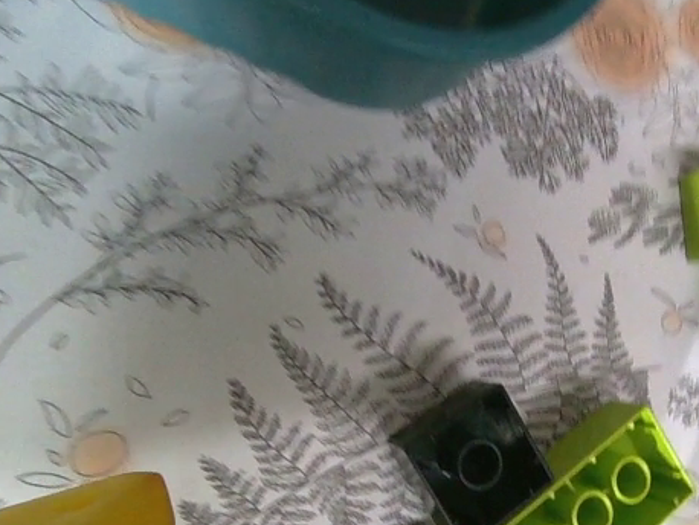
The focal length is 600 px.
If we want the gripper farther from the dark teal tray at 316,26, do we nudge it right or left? right
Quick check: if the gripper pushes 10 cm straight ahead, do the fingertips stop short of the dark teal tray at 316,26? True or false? false
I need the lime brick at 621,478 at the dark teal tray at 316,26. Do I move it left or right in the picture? left
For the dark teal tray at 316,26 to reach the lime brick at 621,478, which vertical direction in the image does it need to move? down
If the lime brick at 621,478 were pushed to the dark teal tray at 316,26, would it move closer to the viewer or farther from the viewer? closer
